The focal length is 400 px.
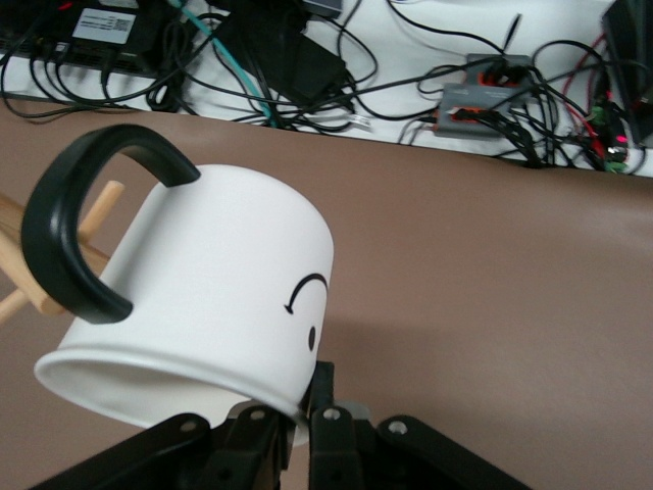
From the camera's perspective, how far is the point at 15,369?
0.436 m

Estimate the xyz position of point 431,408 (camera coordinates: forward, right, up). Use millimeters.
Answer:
(441, 113, -178)

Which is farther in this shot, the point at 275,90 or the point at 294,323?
the point at 275,90

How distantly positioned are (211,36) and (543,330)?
1.861 ft

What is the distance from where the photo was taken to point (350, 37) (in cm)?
60.7

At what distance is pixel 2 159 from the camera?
20.20 inches

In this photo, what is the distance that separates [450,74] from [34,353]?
2.145ft

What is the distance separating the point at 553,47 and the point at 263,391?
71.3cm

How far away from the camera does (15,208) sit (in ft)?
0.617

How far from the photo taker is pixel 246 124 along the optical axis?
1.772ft

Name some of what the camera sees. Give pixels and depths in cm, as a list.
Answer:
- cup (204, 296): 12.3 cm

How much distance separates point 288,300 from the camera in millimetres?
138

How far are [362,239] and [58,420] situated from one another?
15.53 inches

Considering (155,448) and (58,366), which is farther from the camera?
(58,366)

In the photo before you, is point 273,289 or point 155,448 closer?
point 155,448

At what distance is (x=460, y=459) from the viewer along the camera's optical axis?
0.097 m

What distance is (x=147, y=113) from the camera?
53.8 centimetres

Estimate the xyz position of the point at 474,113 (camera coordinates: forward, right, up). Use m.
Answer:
(0.514, 0.190, 0.177)
